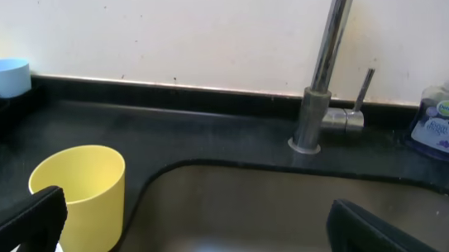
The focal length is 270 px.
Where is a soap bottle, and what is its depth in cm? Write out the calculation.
Pixel: (435, 130)
Endpoints: (434, 86), (434, 157)
Span in pixels = 157 - 86 = 71 px
Actual span ≈ 11.2 cm
Depth = focal length · actual span / span in pixels = 270 · 11.2 / 71 = 42.6 cm
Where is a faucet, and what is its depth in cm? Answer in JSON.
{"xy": [319, 117], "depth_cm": 38.3}
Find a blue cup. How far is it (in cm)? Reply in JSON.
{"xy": [5, 73], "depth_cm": 43.8}
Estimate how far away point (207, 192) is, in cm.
37.8
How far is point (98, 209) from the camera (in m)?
0.21
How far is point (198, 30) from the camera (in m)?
0.46
